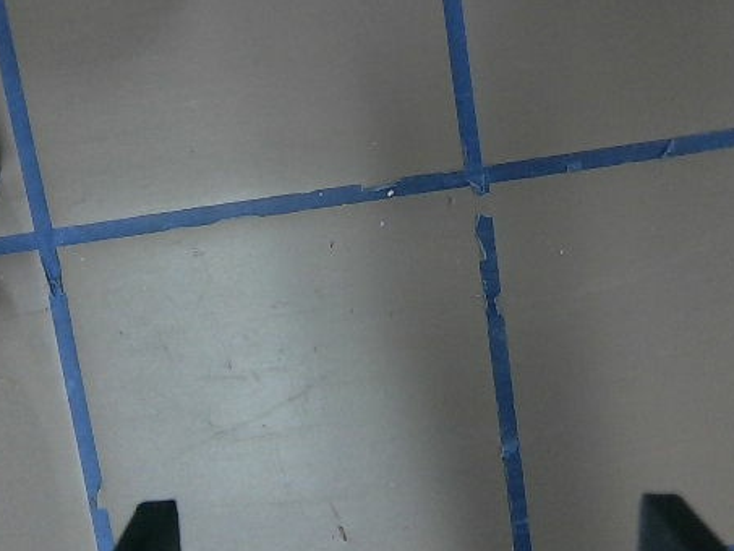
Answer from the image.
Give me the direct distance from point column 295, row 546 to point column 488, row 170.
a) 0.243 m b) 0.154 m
a) 0.243 m
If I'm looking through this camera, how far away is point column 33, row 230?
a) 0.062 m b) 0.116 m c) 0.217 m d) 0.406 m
d) 0.406 m
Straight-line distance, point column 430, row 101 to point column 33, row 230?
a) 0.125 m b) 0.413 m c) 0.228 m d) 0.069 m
c) 0.228 m
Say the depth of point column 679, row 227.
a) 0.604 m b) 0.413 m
b) 0.413 m
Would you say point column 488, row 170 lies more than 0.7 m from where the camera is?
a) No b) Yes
a) No
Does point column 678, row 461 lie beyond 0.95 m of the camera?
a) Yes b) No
b) No
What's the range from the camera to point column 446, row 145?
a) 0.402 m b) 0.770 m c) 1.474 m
a) 0.402 m
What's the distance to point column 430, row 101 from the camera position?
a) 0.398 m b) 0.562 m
a) 0.398 m
